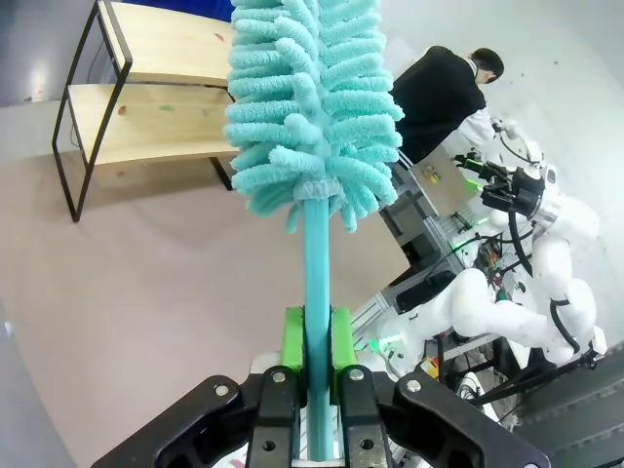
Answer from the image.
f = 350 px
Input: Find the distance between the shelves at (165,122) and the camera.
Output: about 61.2 cm
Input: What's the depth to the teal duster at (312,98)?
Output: about 11.5 cm
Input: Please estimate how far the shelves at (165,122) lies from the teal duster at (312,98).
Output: about 59.8 cm
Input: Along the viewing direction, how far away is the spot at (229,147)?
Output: about 69.6 cm
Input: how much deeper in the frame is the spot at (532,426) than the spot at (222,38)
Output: about 198.4 cm
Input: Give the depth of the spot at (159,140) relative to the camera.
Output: about 57.9 cm
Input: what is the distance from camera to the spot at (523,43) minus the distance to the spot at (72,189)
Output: about 207.6 cm
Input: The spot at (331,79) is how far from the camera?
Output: about 11.9 cm
